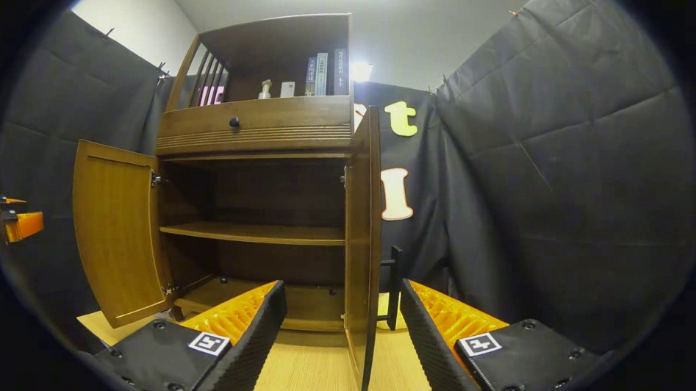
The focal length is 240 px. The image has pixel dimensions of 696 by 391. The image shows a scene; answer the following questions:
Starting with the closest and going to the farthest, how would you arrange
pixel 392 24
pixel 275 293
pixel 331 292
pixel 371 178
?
1. pixel 275 293
2. pixel 371 178
3. pixel 331 292
4. pixel 392 24

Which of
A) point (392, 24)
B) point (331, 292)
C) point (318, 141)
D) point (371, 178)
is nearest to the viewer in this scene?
point (371, 178)

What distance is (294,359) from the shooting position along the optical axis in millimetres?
479

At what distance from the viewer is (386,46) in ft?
4.774

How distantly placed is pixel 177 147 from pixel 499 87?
1215 millimetres

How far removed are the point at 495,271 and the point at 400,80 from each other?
5.034 ft

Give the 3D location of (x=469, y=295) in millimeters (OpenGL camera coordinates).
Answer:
(580, -549, -935)

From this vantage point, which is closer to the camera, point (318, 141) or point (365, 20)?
point (318, 141)

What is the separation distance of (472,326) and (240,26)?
39.86 inches

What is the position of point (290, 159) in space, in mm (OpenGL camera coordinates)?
(-140, 100, -557)

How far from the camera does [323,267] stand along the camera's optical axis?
0.916 metres

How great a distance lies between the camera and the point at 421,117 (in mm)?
1488

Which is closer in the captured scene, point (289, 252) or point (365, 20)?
point (289, 252)

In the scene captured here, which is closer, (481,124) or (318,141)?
(318,141)

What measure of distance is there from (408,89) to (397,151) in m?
0.586

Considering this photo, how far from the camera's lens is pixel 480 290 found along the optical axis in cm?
88.2

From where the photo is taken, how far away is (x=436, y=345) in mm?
75

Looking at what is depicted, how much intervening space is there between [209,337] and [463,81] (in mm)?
1474

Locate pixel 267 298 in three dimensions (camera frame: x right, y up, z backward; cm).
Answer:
(-4.6, -6.8, -12.1)

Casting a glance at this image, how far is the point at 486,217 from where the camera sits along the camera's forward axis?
950 mm

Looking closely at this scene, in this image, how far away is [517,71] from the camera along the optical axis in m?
0.631

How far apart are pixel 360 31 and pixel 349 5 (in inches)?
12.28

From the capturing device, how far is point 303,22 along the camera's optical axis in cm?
59.9
